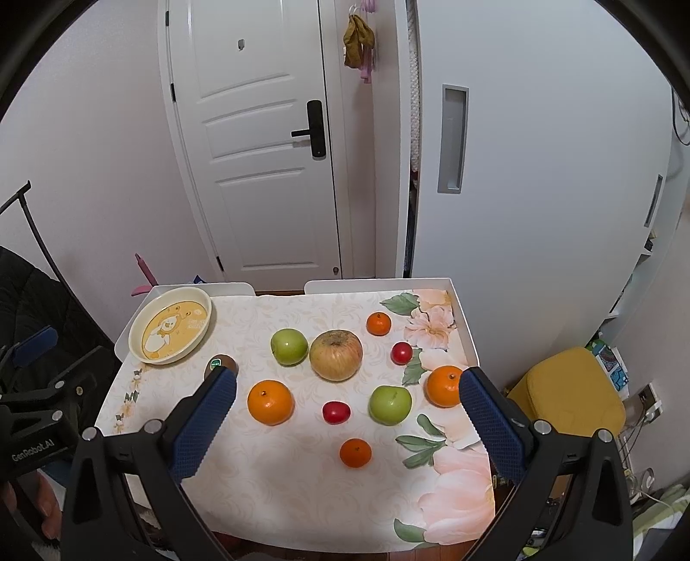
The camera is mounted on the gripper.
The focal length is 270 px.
I'm trying to figure out if the small orange at (x=355, y=452) or the red fruit at (x=401, y=353) is closer to the camera. Which? -> Looking at the small orange at (x=355, y=452) and the red fruit at (x=401, y=353), what sits nearer the lens is the small orange.
Nearer to camera: the surface at (x=367, y=316), or the table at (x=302, y=488)? -> Of the two, the surface at (x=367, y=316) and the table at (x=302, y=488), the one nearest the camera is the table at (x=302, y=488).
Length of the straight line joining the small orange at (x=355, y=452) and the red fruit at (x=401, y=353)? -> Straight-line distance, the small orange at (x=355, y=452) to the red fruit at (x=401, y=353): 158 mm.
the surface at (x=445, y=336) further from lens than the surface at (x=353, y=100)
(Y/N) -> N
